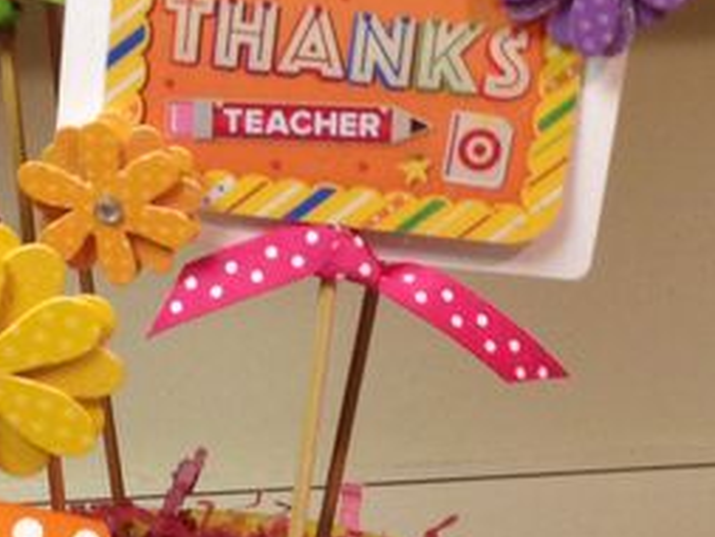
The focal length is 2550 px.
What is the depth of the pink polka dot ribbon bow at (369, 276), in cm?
65.8
